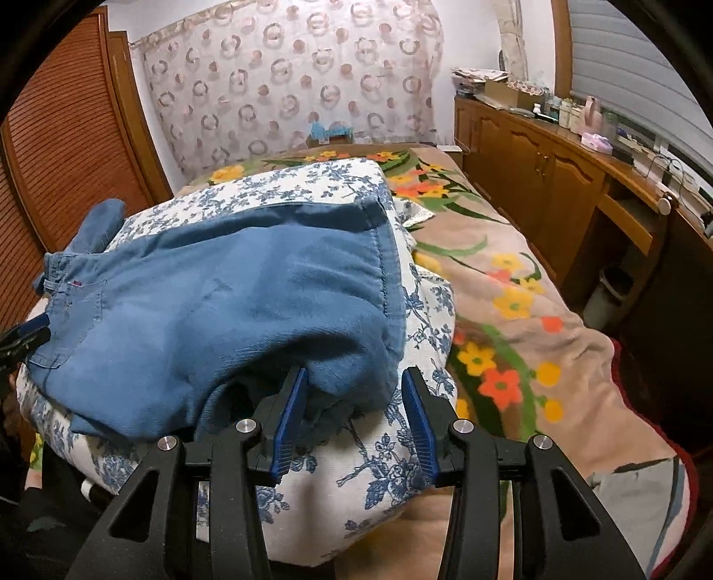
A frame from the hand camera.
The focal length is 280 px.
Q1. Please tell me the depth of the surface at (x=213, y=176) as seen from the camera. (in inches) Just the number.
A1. 49.0

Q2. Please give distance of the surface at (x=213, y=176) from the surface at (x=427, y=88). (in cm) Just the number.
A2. 154.7

